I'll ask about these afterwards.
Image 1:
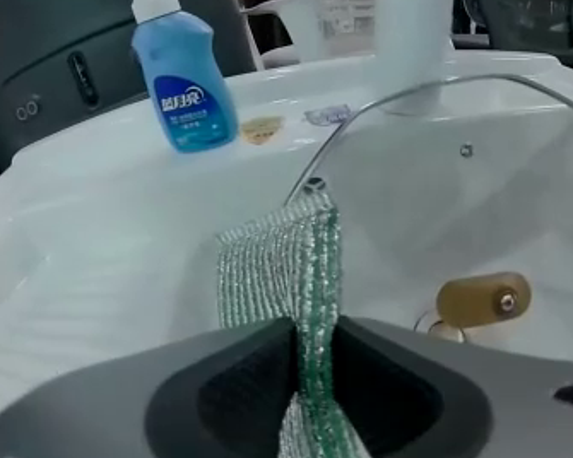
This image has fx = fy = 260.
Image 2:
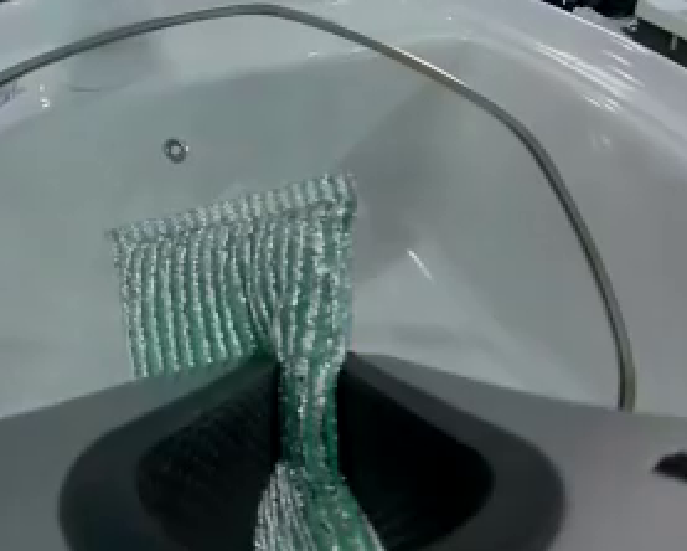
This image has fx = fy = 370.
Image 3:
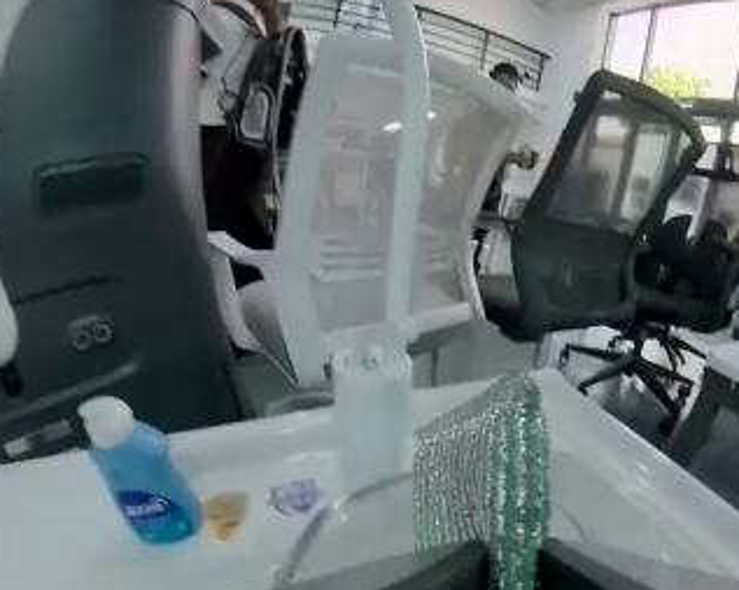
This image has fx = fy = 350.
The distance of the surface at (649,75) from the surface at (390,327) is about 619.1 cm.
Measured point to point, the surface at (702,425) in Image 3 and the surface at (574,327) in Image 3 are 41.8 cm apart.
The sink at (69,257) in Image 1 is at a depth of 17.9 cm.
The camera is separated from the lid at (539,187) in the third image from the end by 19.0 cm.
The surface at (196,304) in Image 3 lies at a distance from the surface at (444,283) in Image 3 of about 50.4 cm.
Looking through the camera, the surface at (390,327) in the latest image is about 24.0 cm away.
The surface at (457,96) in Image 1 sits 17.5 cm from the camera.
